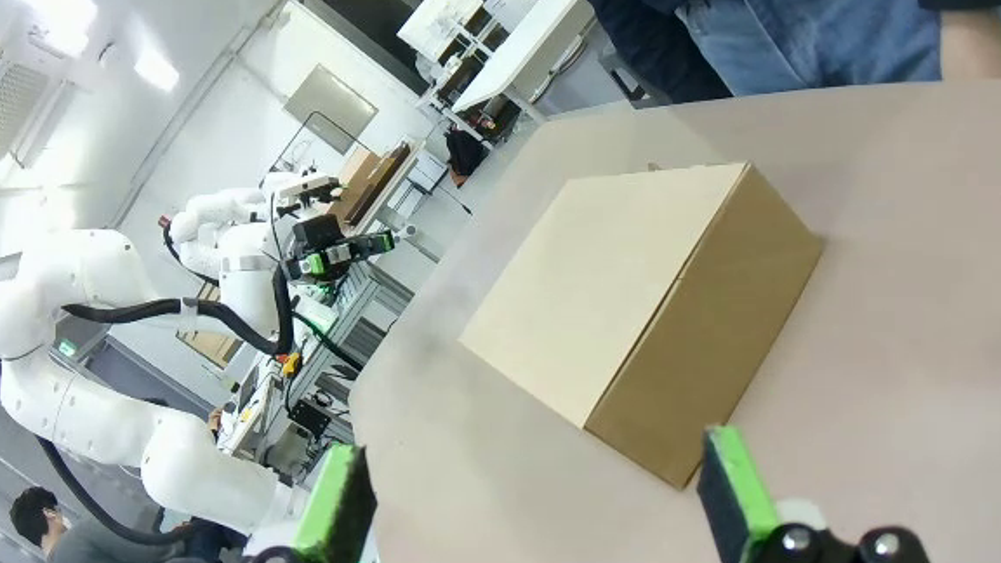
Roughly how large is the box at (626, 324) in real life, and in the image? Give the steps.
Real span ≈ 17.9 cm
Edges: (567, 420), (726, 165)
Apparent span = sqrt((726 - 567)^2 + (420 - 165)^2) = 301 px
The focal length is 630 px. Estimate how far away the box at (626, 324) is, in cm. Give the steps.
Depth = focal length * real span / apparent span = 630 * 17.9 / 301 = 37.5 cm
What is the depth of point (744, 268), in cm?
35.3
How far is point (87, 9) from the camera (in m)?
2.369
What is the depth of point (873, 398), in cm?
28.1
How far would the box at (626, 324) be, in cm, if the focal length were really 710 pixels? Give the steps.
Depth = focal length * real span / apparent span = 710 * 17.9 / 301 = 42.2 cm
